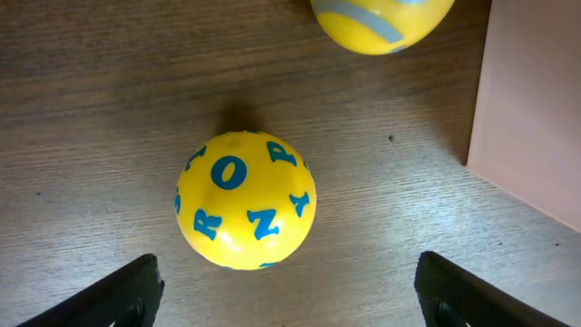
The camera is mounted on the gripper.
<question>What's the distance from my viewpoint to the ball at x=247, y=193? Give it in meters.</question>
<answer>Around 0.116 m.</answer>
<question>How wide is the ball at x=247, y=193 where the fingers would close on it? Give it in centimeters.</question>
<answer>The ball at x=247, y=193: about 6.2 cm.</answer>
